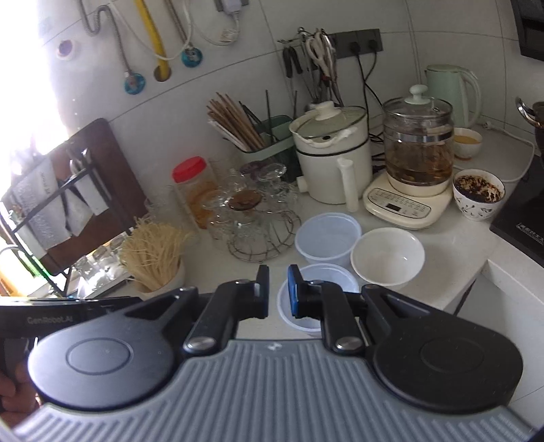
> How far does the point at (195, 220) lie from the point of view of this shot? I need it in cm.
63 cm.
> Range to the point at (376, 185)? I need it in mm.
530 mm.
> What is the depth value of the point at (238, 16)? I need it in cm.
52 cm.
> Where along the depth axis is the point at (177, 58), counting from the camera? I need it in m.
0.52 m.
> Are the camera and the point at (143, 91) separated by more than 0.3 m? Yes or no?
Yes.
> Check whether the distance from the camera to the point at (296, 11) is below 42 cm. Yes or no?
No.
